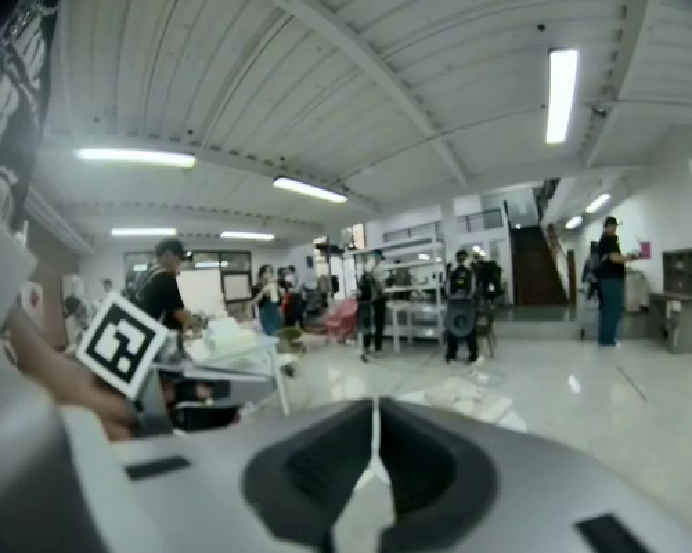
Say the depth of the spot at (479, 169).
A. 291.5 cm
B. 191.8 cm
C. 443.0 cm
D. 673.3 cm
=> A
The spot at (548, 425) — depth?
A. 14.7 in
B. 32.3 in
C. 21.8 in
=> B
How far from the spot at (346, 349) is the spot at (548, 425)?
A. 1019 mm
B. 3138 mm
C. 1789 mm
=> B
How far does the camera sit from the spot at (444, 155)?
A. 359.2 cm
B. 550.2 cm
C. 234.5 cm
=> C
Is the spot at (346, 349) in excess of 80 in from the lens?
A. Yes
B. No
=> A
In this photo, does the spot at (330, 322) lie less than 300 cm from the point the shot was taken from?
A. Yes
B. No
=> B
